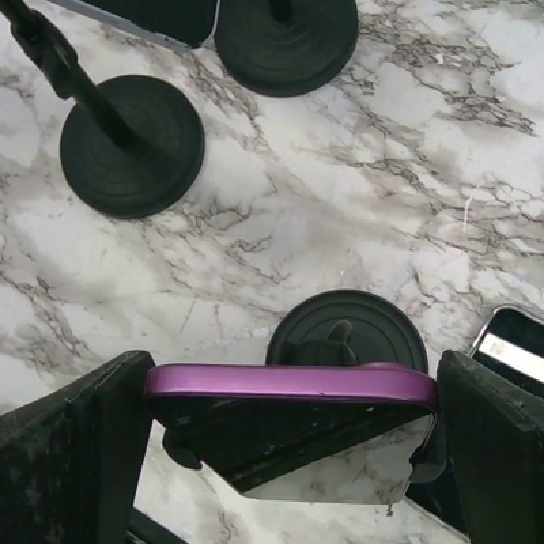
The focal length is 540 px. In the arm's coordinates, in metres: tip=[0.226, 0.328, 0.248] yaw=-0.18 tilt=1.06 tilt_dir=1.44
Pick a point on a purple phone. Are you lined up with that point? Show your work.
Purple phone: at (290, 434)
Going straight down, the gripper lands at: (293, 366)
Error right in the image ≈ 0.001 m
Error up in the image ≈ -0.017 m
Image right, in the arm's axes = (cos(yaw), sin(yaw)) = (cos(-0.18), sin(-0.18)) = (0.984, -0.179)
Image up, in the arm's axes = (-sin(yaw), cos(yaw)) = (0.179, 0.984)
Move = error right * image right + error up * image up = 0.001 * (0.984, -0.179) + (-0.017) * (0.179, 0.984) = (-0.002, -0.017) m
New position = tip + move = (0.226, 0.328) + (-0.002, -0.017) = (0.224, 0.311) m
Distance to move = sqrt((-0.002)^2 + (-0.017)^2) = 0.017 m
Lined up (within 0.02 m)? 0.017 < 0.02, so yes
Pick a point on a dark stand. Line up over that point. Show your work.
Dark stand: at (287, 30)
Going straight down, the gripper lands at: (293, 366)
Error right in the image ≈ -0.032 m
Error up in the image ≈ 0.259 m
Image right, in the arm's axes = (cos(yaw), sin(yaw)) = (cos(-0.18), sin(-0.18)) = (0.984, -0.179)
Image up, in the arm's axes = (-sin(yaw), cos(yaw)) = (0.179, 0.984)
Move = error right * image right + error up * image up = -0.032 * (0.984, -0.179) + 0.259 * (0.179, 0.984) = (0.015, 0.261) m
New position = tip + move = (0.226, 0.328) + (0.015, 0.261) = (0.241, 0.589) m
Distance to move = sqrt(0.015^2 + 0.261^2) = 0.261 m
Lined up already (within 0.02 m)? 0.261 >= 0.02, so no
